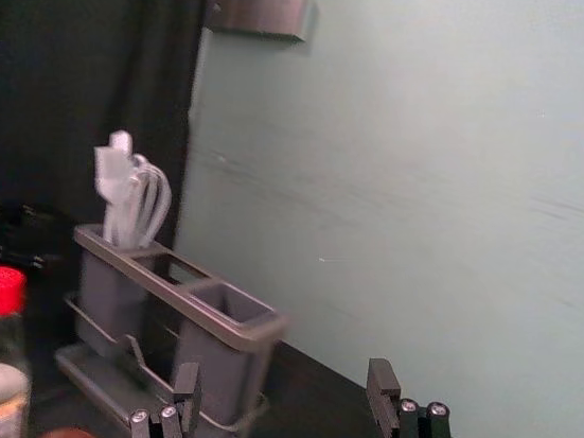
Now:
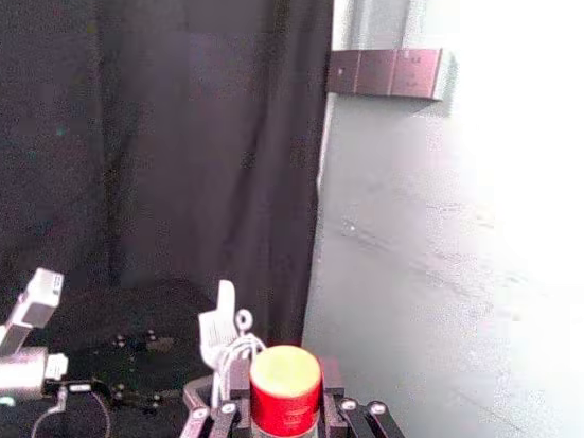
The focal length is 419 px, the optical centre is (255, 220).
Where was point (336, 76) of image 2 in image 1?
[212, 11]
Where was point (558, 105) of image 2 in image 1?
[391, 48]
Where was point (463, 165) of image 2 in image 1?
[320, 98]
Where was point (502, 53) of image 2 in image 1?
[354, 3]
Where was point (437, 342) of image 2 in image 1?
[293, 255]
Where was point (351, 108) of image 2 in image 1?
[225, 45]
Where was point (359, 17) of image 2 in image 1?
out of view
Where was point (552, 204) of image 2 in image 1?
[384, 129]
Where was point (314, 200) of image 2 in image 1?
[186, 133]
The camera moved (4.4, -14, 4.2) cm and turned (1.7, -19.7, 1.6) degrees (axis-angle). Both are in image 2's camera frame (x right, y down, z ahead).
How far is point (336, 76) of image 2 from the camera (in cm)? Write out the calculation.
In image 1: (212, 11)
Lens distortion: small
Without the rotation = (212, 11) rotated by (-1.7, 19.7, -1.6) degrees = (352, 21)
Disparity in y = 21 - 76 = -55 px
Pixels from centre = 21 - 220 = -199 px
Depth = (focal length * move down - pixels from centre * move ahead) / disparity = (419 * (-14) - (-199) * 4.2) / (-55) = (-5866 - (-835.8)) / (-55) = -5030.2 / (-55) = 91.5 cm
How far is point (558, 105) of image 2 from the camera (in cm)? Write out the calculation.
In image 1: (391, 48)
Lens distortion: small
Without the rotation = (391, 48) rotated by (-1.7, 19.7, -1.6) degrees = (569, 24)
Disparity in y = 24 - 105 = -81 px
Pixels from centre = 24 - 220 = -196 px
Depth = (focal length * move down - pixels from centre * move ahead) / disparity = (419 * (-14) - (-196) * 4.2) / (-81) = (-5866 - (-823.2)) / (-81) = -5042.8 / (-81) = 62.3 cm
